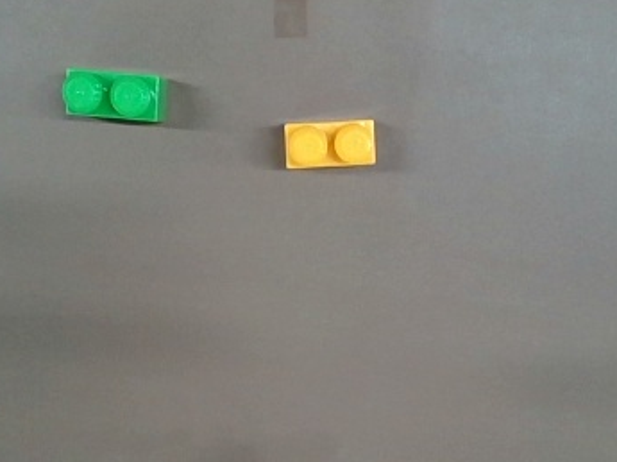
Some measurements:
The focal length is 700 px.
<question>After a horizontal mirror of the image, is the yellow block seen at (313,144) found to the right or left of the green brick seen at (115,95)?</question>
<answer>Left.</answer>
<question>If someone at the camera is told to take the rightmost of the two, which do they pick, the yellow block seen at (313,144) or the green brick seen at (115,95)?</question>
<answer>The yellow block.</answer>
